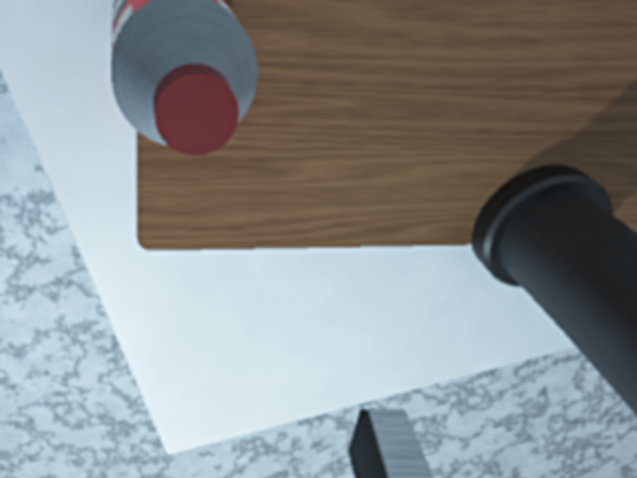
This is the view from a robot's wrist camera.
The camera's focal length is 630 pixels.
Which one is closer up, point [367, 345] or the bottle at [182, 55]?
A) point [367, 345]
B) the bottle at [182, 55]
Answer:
B
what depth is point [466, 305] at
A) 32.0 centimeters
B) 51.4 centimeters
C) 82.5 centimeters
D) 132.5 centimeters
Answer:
B
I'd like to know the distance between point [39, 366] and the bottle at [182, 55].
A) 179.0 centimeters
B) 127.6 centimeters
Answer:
B
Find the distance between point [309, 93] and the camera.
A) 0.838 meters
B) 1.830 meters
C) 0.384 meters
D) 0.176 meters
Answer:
C
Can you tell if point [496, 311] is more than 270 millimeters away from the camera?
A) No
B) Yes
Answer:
B
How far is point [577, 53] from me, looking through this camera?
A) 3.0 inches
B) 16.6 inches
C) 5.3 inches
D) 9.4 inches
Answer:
B
